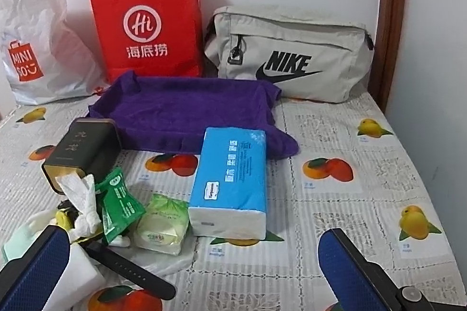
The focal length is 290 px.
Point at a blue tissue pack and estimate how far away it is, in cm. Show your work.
Pixel: (226, 206)
Edge pixels: (194, 182), (265, 183)
Size in the image = √((265 − 194)² + (183 − 182)²) = 71 px
Physical size ≈ 8.5 cm
Distance = focal length × physical size / size in the image = 290 × 8.5 / 71 = 34.7 cm
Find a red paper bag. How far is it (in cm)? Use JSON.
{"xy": [147, 15], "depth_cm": 58.8}
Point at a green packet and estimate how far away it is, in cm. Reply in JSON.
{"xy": [120, 208], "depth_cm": 32.8}
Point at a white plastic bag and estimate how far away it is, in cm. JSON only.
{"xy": [49, 64], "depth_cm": 58.4}
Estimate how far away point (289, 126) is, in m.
0.53
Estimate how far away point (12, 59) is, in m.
0.58
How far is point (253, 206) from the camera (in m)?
0.32
